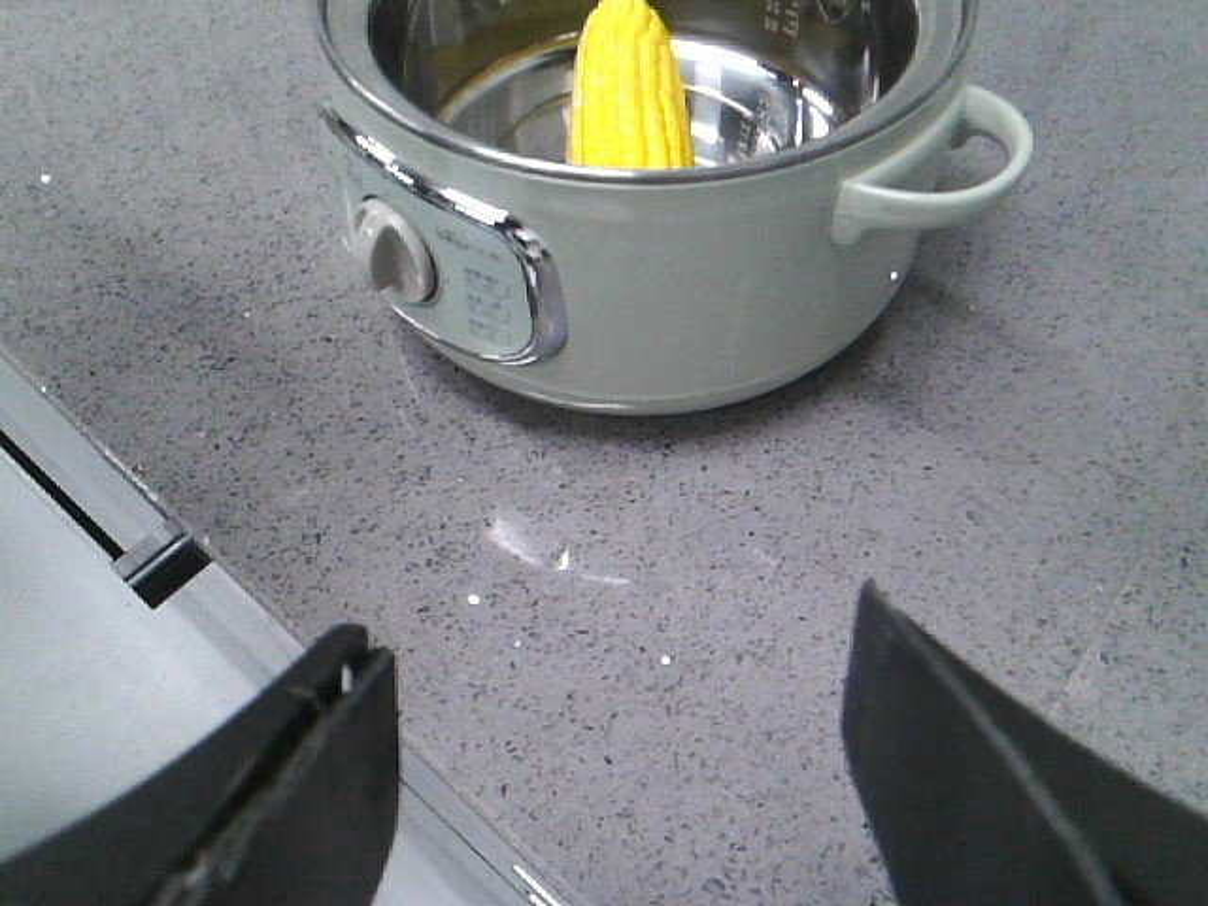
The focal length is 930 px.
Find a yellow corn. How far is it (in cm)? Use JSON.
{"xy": [627, 99], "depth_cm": 36.6}
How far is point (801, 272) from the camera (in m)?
0.31
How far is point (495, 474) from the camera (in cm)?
37.3
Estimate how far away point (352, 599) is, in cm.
34.2
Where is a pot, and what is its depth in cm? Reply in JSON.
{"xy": [601, 291], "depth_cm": 30.5}
